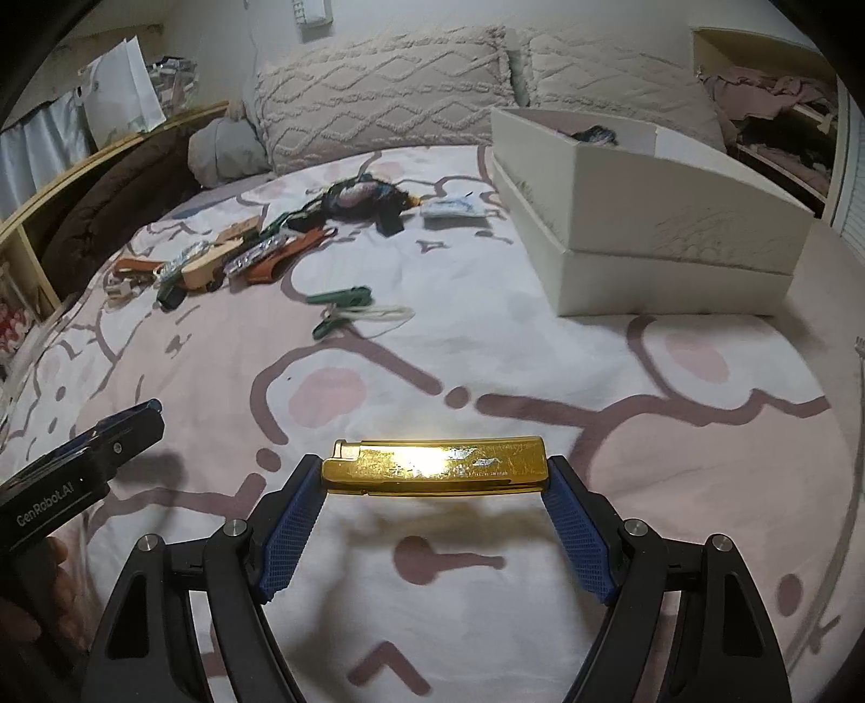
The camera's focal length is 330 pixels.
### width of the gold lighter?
1.8 cm

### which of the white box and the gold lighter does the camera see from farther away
the white box

